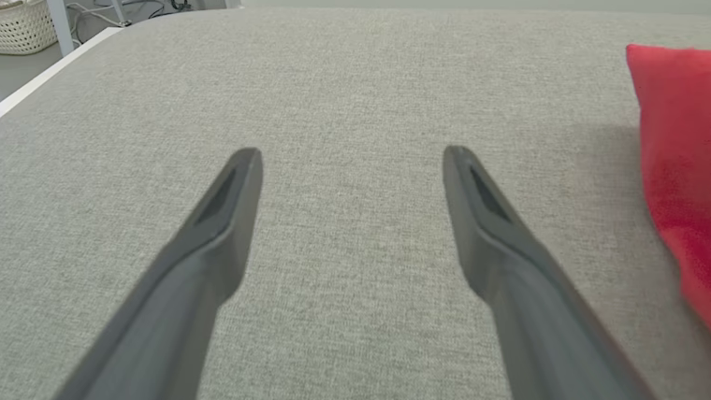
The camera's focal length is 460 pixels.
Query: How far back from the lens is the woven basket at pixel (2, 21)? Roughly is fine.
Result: 42 inches
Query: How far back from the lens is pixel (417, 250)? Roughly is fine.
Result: 9 inches
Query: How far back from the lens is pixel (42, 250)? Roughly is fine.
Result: 9 inches
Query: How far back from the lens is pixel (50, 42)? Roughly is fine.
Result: 46 inches
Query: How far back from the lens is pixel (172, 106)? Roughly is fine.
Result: 12 inches
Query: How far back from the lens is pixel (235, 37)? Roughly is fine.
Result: 16 inches
